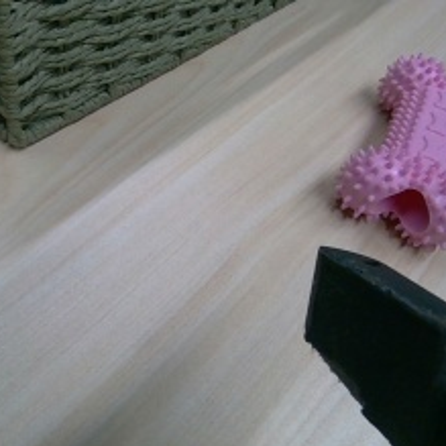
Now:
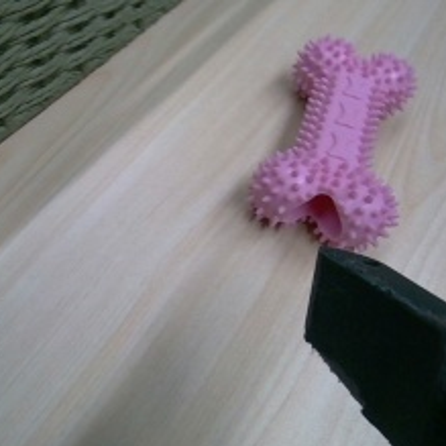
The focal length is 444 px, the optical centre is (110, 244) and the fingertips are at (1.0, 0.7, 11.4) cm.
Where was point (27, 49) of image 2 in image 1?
[145, 22]
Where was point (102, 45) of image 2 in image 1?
[202, 37]
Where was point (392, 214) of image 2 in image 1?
out of view
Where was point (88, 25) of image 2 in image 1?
[197, 13]
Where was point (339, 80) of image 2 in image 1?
[430, 93]
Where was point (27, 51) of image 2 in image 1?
[144, 24]
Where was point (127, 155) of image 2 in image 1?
[217, 136]
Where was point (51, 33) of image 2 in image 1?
[167, 12]
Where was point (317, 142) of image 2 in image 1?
[409, 143]
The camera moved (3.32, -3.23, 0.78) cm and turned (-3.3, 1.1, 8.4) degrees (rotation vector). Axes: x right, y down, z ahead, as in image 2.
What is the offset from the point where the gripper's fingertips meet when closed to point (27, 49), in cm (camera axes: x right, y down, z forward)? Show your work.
Same point in image 1: (145, 22)
Lens distortion: small
With the camera's turn undone = (145, 22) rotated by (3.3, -1.1, -8.4) degrees = (102, -13)
Disparity in x = 102 - 27 = 75 px
Pixels from centre = 102 - 110 = -8 px
Depth = (focal length * move right - pixels from centre * move ahead) / disparity = (444 * 3.32 - (-8) * 0.78) / 75 = (1474.08 - (-6.24)) / 75 = 1480.32 / 75 = 19.7 cm
Right of the camera = (x - centre x) * depth / focal length = (27 - 110) * 19.7 / 444 = -3.7 cm
Down from the camera = (y - centre y) * depth / focal length = (49 - 244) * 19.7 / 444 = -8.7 cm
From the fingertips = (right, down, depth) - fingertips = (-3.7, -8.7, 19.7) - (1.0, 0.7, 11.4) = (-4.7, -9.4, 8.3) cm
Would the fingertips close on that exact spot? no
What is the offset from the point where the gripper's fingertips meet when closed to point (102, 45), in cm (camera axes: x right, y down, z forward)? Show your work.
Same point in image 1: (202, 37)
Lens distortion: small
With the camera's turn undone = (202, 37) rotated by (3.3, -1.1, -8.4) degrees = (162, -5)
Disparity in x = 162 - 102 = 60 px
Pixels from centre = 162 - 110 = 52 px
Depth = (focal length * move right - pixels from centre * move ahead) / disparity = (444 * 3.32 - 52 * 0.78) / 60 = (1474.08 - 40.56) / 60 = 1433.52 / 60 = 23.9 cm
Right of the camera = (x - centre x) * depth / focal length = (102 - 110) * 23.9 / 444 = -0.4 cm
Down from the camera = (y - centre y) * depth / focal length = (45 - 244) * 23.9 / 444 = -10.7 cm
From the fingertips = (right, down, depth) - fingertips = (-0.4, -10.7, 23.9) - (1.0, 0.7, 11.4) = (-1.4, -11.4, 12.5) cm
Would the fingertips close on that exact spot? no
